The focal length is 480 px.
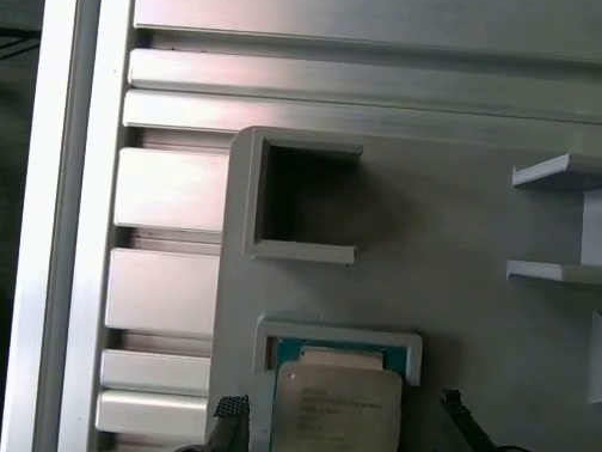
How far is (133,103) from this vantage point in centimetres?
18.9

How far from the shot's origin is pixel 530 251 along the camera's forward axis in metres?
0.17

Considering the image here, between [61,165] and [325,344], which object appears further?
[61,165]

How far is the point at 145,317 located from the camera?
18.6cm

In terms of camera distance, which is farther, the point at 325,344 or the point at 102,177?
the point at 102,177

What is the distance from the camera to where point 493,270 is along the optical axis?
17.5 cm

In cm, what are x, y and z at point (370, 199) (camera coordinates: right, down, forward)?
(2.6, -1.0, 17.7)

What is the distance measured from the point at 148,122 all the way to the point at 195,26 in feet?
0.14

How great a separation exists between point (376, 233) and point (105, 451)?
0.14 m

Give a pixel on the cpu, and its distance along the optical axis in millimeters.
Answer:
[335,419], 161 millimeters

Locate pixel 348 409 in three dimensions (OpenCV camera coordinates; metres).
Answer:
(0.016, 0.062, 0.161)

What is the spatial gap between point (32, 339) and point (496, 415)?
179 mm

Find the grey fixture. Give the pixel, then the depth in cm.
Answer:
[472,319], 17.5 cm

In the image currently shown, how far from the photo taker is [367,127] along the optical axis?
0.18 meters

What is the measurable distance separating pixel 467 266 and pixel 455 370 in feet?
0.13

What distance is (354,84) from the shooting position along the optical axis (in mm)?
186

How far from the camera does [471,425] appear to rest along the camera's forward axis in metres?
0.12

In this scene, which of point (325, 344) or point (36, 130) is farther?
point (36, 130)

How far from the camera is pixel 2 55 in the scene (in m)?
0.99
